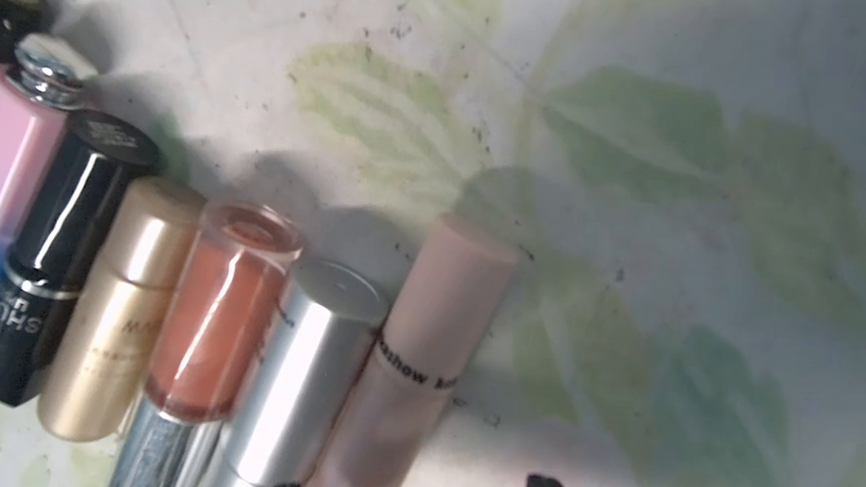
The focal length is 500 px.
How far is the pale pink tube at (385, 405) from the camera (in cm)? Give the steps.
Actual size ≈ 1.9 cm
Endpoints: (352, 389), (433, 430)
Apparent size = sqrt((433 - 352)^2 + (430 - 389)^2) = 91 px
Distance from the camera = focal length * actual size / apparent size = 500 * 1.9 / 91 = 10.4 cm
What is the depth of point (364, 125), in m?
0.112
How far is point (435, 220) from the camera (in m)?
0.111
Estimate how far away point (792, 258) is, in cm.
9.6
